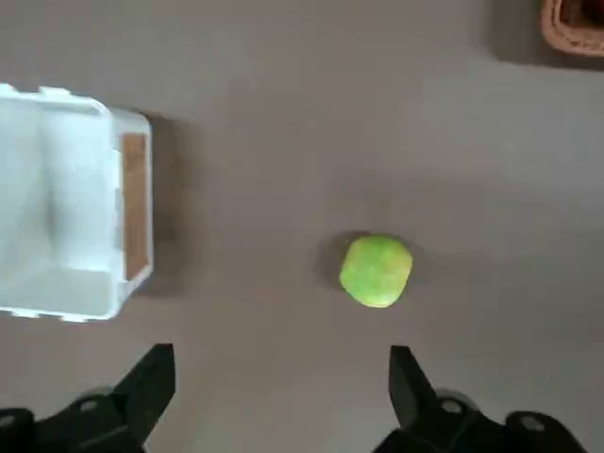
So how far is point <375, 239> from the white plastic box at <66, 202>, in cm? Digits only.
38.0
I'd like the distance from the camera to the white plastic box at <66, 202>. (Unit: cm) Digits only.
45.1
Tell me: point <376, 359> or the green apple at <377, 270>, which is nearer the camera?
green apple at <377, 270>
